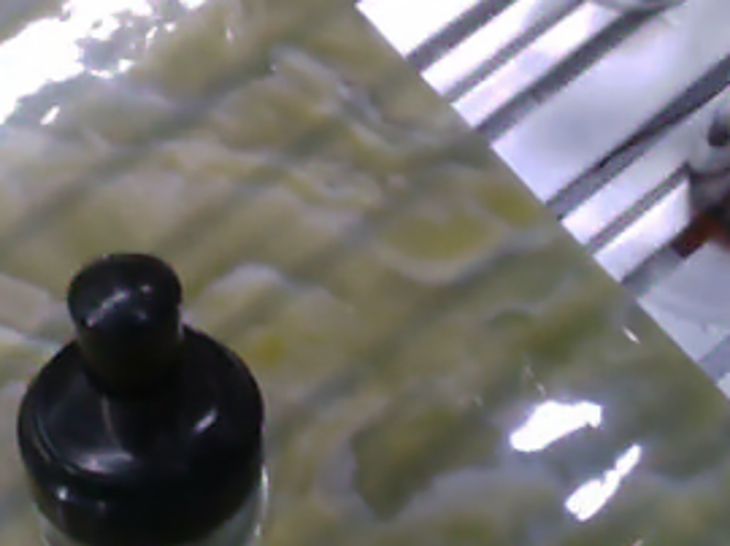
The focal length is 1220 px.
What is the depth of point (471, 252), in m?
0.448
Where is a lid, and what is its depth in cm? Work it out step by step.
Position in the image: (139, 420)
Opposite edges: (22, 402), (260, 402)
Span in pixels = 260 - 22 = 238 px
True span: about 6.1 cm
Distance = focal length * true span / span in pixels = 1220 * 6.1 / 238 = 31.3 cm
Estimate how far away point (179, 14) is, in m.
0.480
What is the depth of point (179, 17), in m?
0.479
